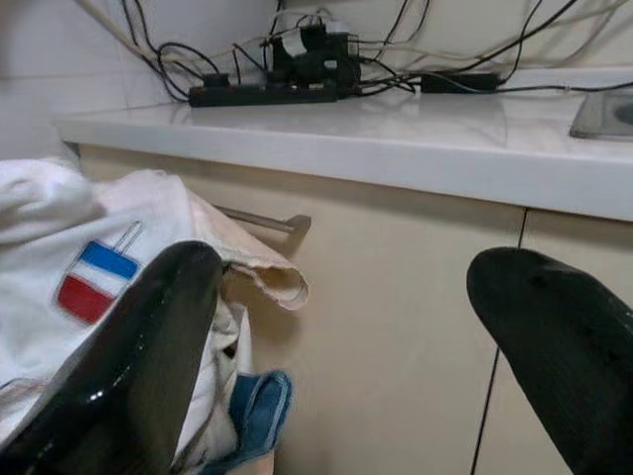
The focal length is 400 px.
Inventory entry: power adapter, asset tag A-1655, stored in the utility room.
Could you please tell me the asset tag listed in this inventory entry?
Asset tag A-1655
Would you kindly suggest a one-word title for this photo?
Countertop
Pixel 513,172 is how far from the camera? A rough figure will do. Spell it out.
twenty-five centimetres
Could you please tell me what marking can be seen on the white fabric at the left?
It has a flag-like patch with blue, white and red bands.
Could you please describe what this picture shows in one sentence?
Two dark gripper fingers point toward a cream cabinet with a metal handle, with a pile of fabric on the left and tangled cables and power strips on the white counter above.
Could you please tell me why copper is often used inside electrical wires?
Copper is often used because it conducts electricity very well and is easy to draw into wire.
